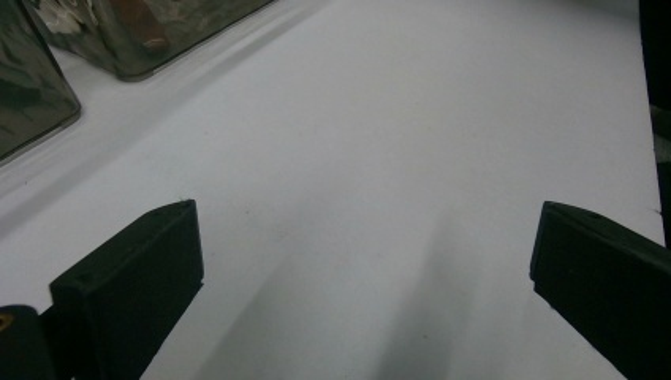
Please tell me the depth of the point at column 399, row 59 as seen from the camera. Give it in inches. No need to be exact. The camera is 9 inches from the point at column 399, row 59.
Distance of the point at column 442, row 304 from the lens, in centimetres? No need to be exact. Roughly 13 centimetres from the viewpoint.
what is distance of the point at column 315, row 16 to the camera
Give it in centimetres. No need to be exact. Around 25 centimetres.
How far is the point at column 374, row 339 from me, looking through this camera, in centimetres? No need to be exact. Close to 12 centimetres.
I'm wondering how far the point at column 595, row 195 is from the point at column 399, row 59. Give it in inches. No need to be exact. roughly 5 inches
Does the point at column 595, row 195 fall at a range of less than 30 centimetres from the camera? yes
